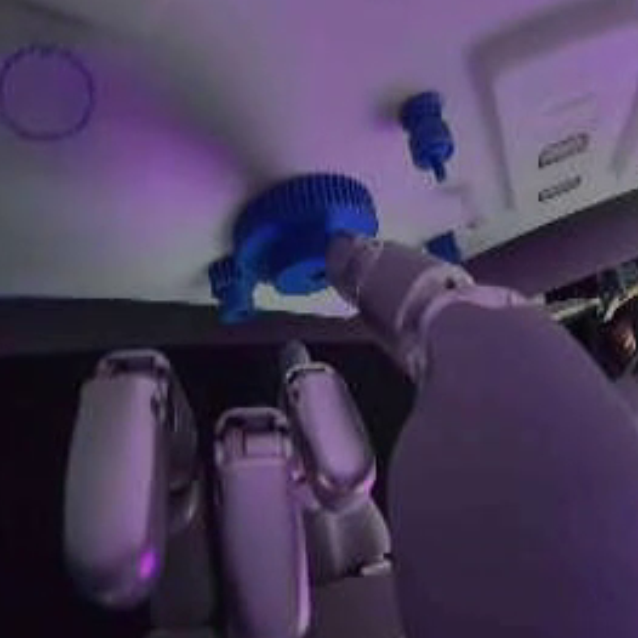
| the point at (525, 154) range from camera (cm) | 11.4 |
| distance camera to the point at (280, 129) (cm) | 9.5 |
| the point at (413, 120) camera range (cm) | 9.5 |
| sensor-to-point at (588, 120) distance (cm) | 9.3 |
